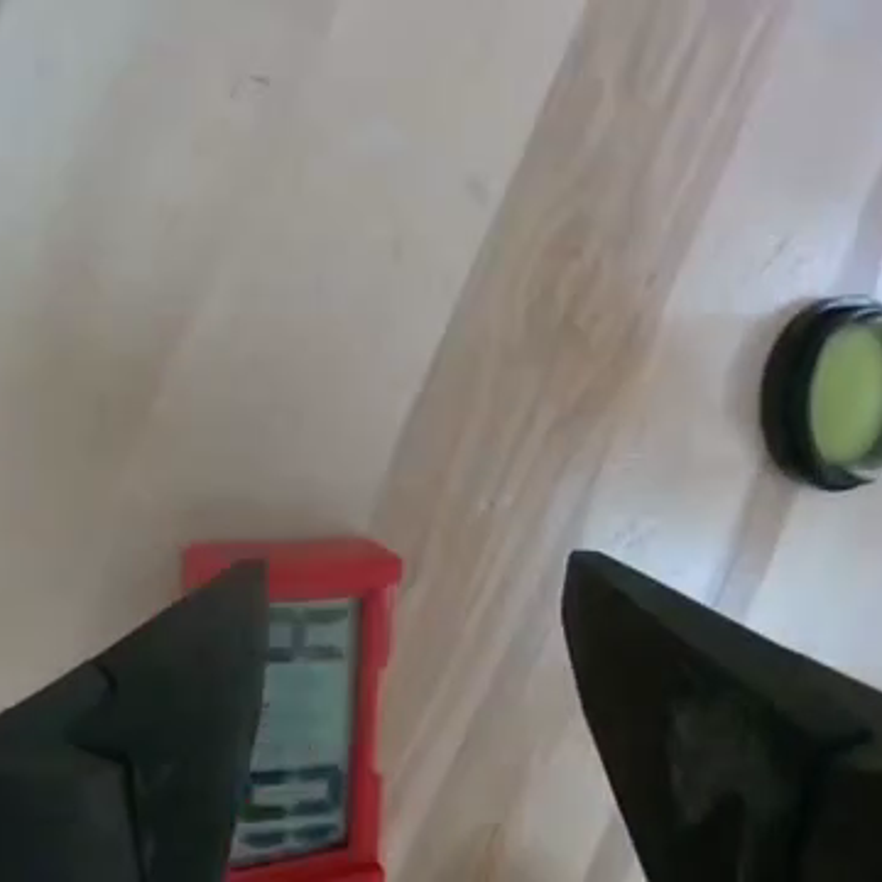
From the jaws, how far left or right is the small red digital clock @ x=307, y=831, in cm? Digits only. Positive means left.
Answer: +1.8
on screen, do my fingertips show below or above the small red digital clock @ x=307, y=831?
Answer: above
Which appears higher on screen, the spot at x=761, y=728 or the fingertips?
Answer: the fingertips
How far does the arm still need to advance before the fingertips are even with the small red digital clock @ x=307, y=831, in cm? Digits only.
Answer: 1.3
